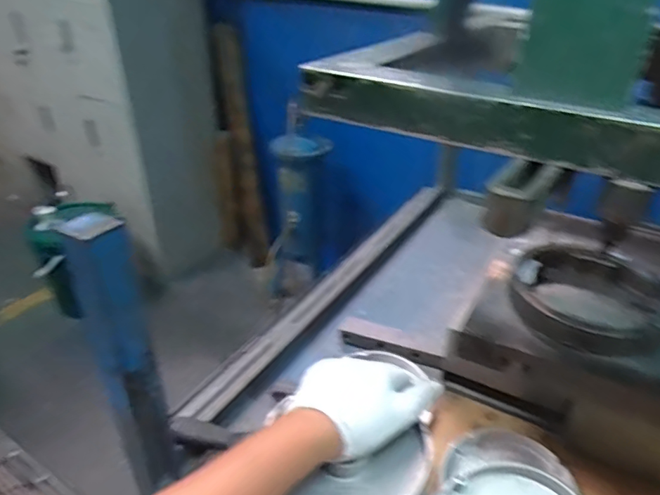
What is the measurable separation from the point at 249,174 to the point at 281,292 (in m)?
0.58

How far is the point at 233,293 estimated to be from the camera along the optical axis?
209.4 cm

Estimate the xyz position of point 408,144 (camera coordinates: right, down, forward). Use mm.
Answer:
(291, -378, 1821)

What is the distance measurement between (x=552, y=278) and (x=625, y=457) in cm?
20.7

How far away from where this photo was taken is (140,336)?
6.467ft

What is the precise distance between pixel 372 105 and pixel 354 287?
0.73 meters

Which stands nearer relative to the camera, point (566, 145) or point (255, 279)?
point (566, 145)

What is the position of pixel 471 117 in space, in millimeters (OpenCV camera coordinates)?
(92, -84, 317)

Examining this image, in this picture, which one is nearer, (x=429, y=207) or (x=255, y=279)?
(x=429, y=207)

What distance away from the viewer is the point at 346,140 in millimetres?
1734

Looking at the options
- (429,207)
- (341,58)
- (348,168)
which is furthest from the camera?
(348,168)

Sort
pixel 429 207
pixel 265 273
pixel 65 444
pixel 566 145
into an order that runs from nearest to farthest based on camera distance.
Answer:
pixel 566 145
pixel 429 207
pixel 65 444
pixel 265 273

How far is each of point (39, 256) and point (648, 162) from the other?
193.8 centimetres

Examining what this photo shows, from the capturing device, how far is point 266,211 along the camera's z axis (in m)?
2.00

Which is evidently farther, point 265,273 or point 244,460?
point 265,273

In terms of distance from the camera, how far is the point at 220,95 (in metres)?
2.14

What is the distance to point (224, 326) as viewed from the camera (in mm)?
2090

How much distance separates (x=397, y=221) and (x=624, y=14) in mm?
977

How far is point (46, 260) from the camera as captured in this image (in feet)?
5.98

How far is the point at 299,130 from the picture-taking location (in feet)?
5.41

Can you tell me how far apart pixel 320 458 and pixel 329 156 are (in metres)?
1.46

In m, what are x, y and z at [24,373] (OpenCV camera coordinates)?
(-0.877, 0.362, 1.540)

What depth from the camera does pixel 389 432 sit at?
15.77 inches
